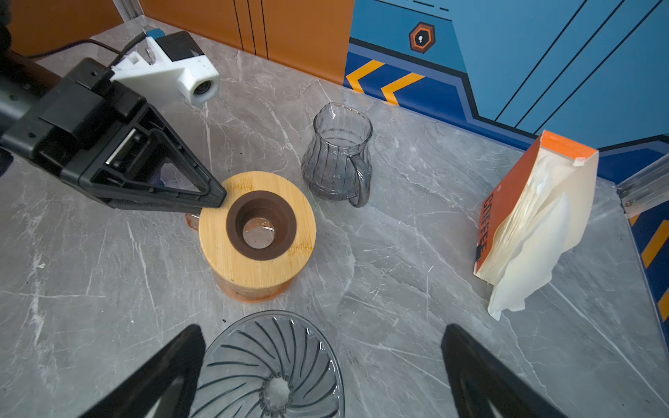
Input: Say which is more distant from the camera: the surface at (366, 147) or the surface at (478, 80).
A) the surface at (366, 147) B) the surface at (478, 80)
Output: B) the surface at (478, 80)
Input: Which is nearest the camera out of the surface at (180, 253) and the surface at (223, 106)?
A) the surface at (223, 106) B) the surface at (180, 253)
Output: B) the surface at (180, 253)
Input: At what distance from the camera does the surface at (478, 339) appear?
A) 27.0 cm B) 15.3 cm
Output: A) 27.0 cm
